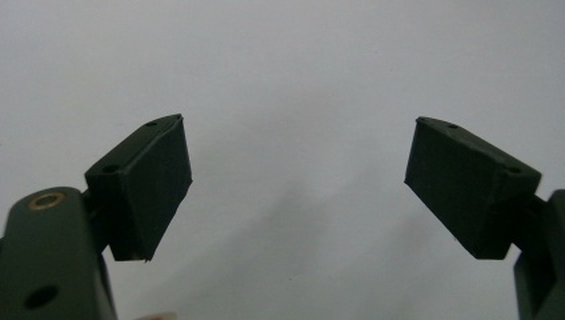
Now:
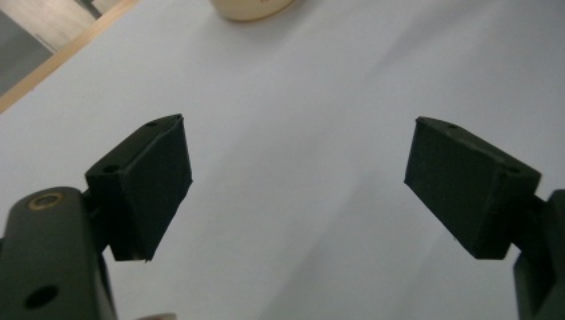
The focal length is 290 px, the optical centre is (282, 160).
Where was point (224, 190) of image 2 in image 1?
[324, 62]
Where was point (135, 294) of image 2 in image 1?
[210, 132]
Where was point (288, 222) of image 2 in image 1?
[395, 103]
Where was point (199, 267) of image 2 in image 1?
[289, 122]
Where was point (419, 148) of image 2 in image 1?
on the gripper
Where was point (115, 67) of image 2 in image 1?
out of view
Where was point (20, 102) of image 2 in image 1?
out of view
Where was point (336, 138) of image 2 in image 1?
[454, 44]
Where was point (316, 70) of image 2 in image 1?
out of view
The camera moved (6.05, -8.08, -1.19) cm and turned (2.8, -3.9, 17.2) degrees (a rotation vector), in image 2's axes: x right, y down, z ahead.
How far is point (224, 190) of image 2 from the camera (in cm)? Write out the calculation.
Match in image 1: (324, 62)
Lens distortion: small
Without the rotation = (324, 62) rotated by (-2.8, 3.9, -17.2) degrees = (315, 66)
Shift in y = 66 − 190 = -124 px
Pixels from centre = 66 − 160 = -94 px
Depth = (focal length × move down − pixels from centre × move ahead) ÷ shift = (290 × (-8.08) − (-94) × (-1.19)) ÷ (-124) = (-2343.2 − 111.86) ÷ (-124) = -2455.06 ÷ (-124) = 19.8 cm
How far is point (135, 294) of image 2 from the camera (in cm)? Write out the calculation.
Match in image 1: (210, 132)
Lens distortion: small
Without the rotation = (210, 132) rotated by (-2.8, 3.9, -17.2) degrees = (228, 166)
Shift in y = 166 − 294 = -128 px
Pixels from centre = 166 − 160 = 6 px
Depth = (focal length × move down − pixels from centre × move ahead) ÷ shift = (290 × (-8.08) − 6 × (-1.19)) ÷ (-128) = (-2343.2 − (-7.14)) ÷ (-128) = -2336.06 ÷ (-128) = 18.3 cm
